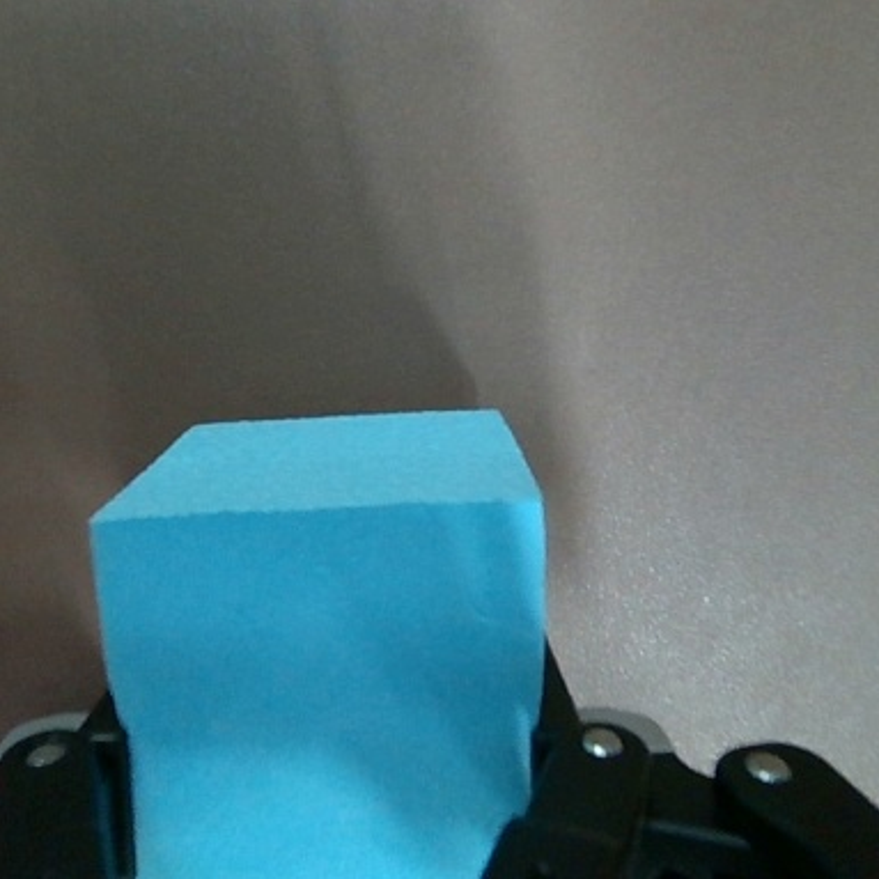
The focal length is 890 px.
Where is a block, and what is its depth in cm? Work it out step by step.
Location: (322, 586)
Edges: (104, 644), (542, 644)
Size in pixels = 542 - 104 = 438 px
Real size ≈ 5.8 cm
Distance = focal length × real size / size in pixels = 890 × 5.8 / 438 = 11.8 cm
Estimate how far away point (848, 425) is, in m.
0.183
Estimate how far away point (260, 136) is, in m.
0.190
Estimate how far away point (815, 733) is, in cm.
18.4
